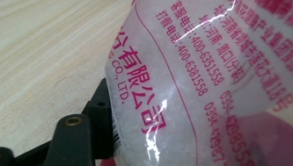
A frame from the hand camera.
distance camera to the surface at (x=25, y=85) = 0.11 m
the surface at (x=72, y=67) / the surface at (x=25, y=85) distance = 0.03 m
lens-to-surface at (x=58, y=39) distance = 0.13 m
depth of the surface at (x=65, y=10) = 0.15 m
the surface at (x=72, y=67) distance from lens = 0.12 m
